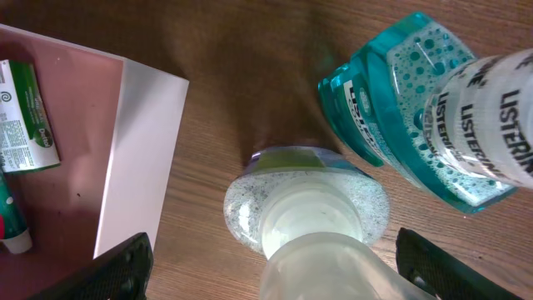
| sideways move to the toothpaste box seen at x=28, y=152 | Left: 7 inches |
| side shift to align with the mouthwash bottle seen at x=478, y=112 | Right: 2 inches |
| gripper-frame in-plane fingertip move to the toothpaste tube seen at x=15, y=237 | Left: 9 inches, down: 4 inches |
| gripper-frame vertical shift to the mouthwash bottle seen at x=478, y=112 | Up: 2 inches |
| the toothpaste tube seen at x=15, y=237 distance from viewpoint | 9 inches |
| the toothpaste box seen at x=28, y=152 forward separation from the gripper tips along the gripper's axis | 5 inches |
